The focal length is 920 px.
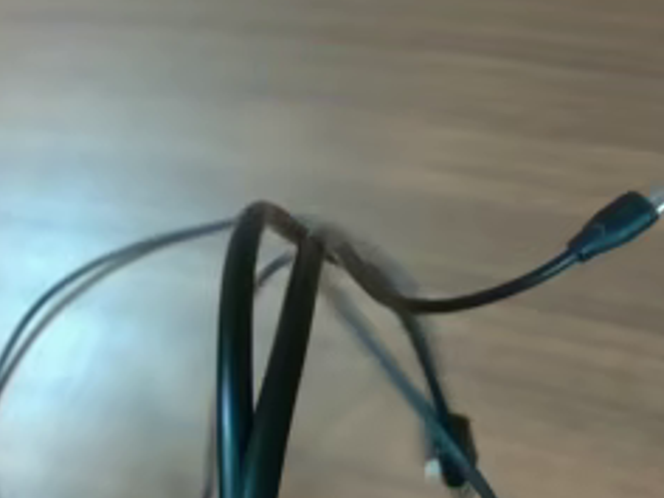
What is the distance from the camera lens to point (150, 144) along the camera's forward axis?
542 millimetres

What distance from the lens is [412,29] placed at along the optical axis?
20.80 inches

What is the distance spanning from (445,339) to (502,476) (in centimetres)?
7.2

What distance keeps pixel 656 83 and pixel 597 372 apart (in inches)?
6.10

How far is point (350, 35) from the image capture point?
53.5 centimetres

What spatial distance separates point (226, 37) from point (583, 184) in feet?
0.739

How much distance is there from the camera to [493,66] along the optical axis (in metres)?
0.511

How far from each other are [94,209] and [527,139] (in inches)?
9.88

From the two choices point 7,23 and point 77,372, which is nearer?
point 77,372

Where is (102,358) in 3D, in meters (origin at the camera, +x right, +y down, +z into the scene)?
(-0.131, 0.062, 0.508)

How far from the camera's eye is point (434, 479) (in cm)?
45.6

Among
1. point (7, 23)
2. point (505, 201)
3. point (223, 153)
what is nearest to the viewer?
point (505, 201)

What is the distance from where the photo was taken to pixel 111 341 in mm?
511

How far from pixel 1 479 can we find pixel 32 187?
0.580 feet

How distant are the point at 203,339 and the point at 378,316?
0.318 ft

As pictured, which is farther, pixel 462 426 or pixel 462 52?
pixel 462 52

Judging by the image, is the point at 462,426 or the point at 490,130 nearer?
the point at 462,426

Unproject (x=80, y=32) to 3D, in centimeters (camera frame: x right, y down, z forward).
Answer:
(-16.3, -14.0, 57.6)

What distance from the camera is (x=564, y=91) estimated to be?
500mm

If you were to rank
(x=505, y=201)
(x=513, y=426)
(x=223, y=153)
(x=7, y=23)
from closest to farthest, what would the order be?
(x=513, y=426) < (x=505, y=201) < (x=223, y=153) < (x=7, y=23)

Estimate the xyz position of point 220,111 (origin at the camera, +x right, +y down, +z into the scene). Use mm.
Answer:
(-67, -82, 538)

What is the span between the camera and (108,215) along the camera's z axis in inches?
21.01

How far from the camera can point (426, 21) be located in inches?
20.78
